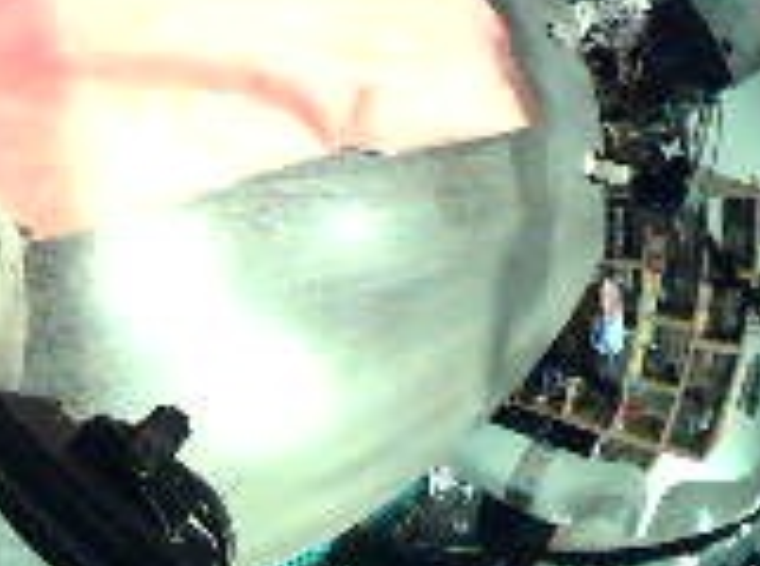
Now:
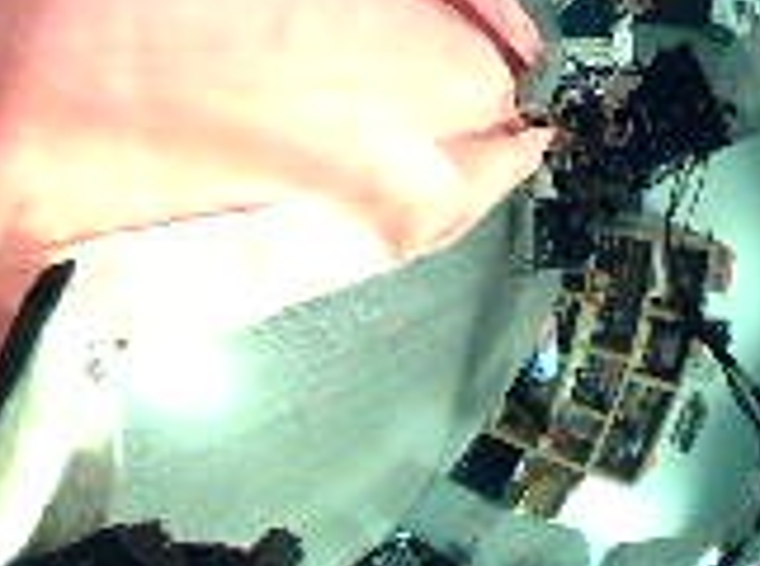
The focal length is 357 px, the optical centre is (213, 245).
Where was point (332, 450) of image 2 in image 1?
[362, 328]
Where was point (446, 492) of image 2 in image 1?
[501, 437]
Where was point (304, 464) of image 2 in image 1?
[338, 333]
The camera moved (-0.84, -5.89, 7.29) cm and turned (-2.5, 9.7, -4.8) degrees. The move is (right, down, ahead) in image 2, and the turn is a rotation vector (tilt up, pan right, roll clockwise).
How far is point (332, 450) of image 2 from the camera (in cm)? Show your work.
Same point in image 1: (362, 328)
Lens distortion: too large to triangulate
Depth ≈ 17.1 cm
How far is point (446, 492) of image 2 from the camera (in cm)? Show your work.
Same point in image 1: (501, 437)
Lens distortion: too large to triangulate
Depth ≈ 36.5 cm
